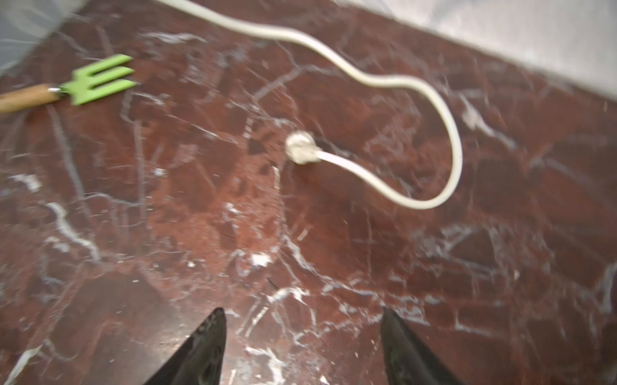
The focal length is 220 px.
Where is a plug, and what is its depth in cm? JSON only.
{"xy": [301, 152], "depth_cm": 25.7}
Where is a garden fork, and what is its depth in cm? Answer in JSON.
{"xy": [100, 79], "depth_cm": 33.3}
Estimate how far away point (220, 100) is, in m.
0.305
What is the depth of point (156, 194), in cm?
27.2
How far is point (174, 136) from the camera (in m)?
0.295
